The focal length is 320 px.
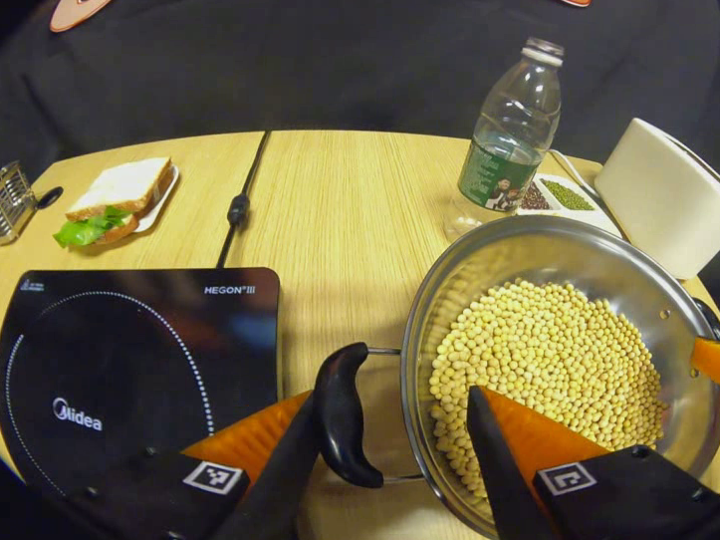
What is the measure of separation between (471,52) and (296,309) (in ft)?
1.351

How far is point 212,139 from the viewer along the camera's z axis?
0.419 meters

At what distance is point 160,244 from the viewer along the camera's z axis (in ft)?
0.881

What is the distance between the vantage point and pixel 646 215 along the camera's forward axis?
278 mm

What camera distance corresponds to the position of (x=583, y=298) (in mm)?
228

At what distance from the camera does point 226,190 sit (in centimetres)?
33.0

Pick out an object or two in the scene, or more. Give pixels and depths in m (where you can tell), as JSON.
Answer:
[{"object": "plate", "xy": [154, 210], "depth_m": 0.282}, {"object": "small wire holder", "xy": [1, 199]}, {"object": "steel pot", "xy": [656, 295]}, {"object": "black induction cooktop", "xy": [133, 350], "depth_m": 0.148}, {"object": "cable", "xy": [241, 199]}]

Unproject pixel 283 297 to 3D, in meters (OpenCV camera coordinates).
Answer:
(-0.060, 0.025, 0.244)

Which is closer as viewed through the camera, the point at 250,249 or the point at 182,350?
the point at 182,350

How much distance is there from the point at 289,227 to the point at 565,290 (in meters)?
0.261

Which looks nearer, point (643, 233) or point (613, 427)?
point (613, 427)

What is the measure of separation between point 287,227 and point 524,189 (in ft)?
0.729

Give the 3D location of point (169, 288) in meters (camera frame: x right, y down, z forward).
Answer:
(-0.125, 0.015, 0.182)

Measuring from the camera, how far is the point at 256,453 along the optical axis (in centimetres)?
9.1

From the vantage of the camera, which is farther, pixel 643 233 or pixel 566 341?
pixel 643 233

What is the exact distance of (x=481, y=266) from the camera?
20.7 cm

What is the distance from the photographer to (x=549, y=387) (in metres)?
0.183

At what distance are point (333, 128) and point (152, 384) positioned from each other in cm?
44.0
